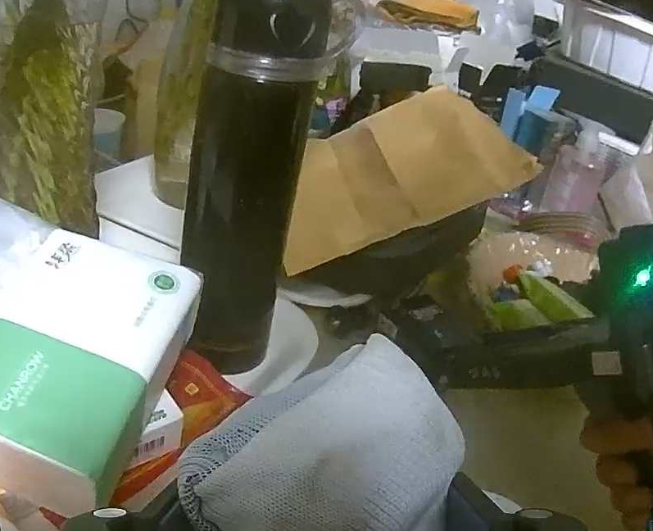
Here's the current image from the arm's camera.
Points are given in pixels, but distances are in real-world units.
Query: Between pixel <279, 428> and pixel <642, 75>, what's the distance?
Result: They're about 0.815 m apart.
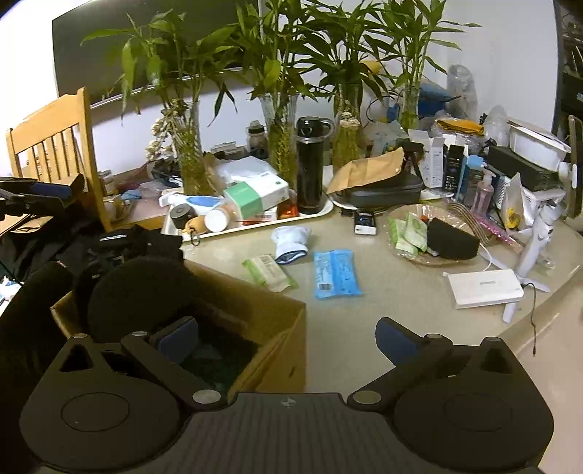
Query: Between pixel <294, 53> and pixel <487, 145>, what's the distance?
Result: They're about 0.639 m apart.
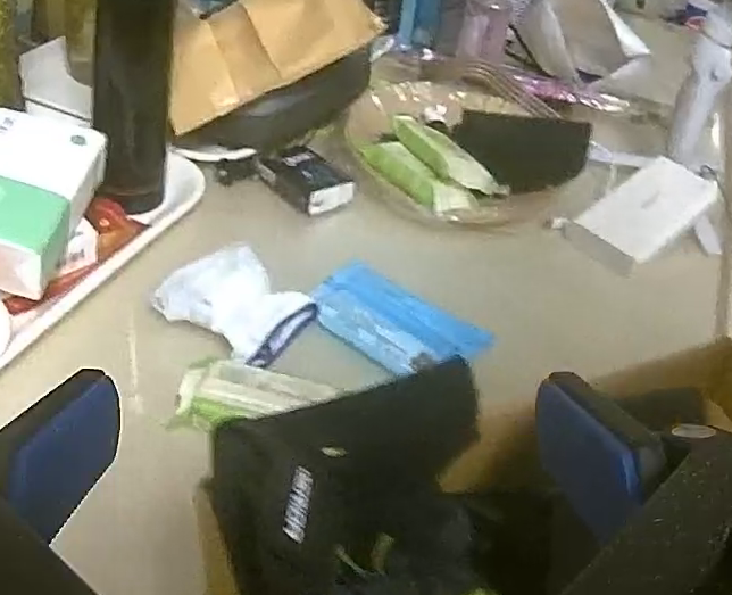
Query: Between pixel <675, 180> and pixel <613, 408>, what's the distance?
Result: They're about 0.684 m apart.
